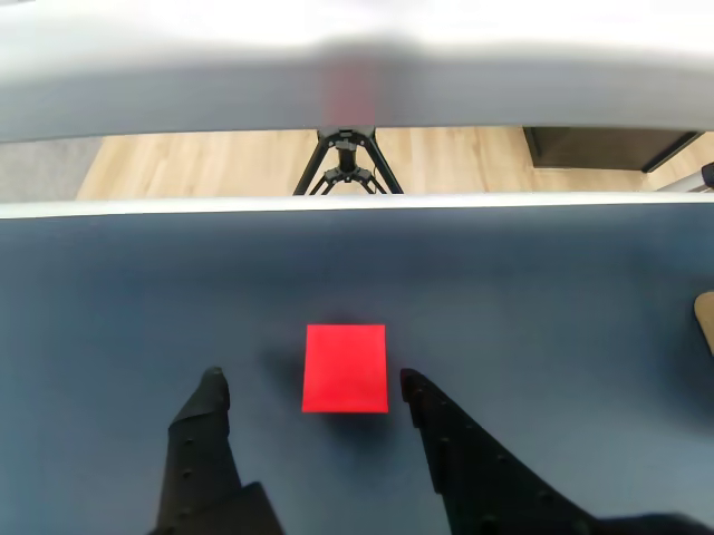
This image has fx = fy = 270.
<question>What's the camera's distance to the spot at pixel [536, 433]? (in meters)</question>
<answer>Approximately 0.128 meters.</answer>
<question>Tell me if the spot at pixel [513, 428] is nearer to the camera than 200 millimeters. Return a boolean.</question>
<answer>True</answer>
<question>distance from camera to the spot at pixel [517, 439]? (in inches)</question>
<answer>Approximately 5.0 inches.</answer>
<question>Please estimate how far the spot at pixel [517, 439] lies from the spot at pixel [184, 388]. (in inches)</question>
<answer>Approximately 6.3 inches.</answer>
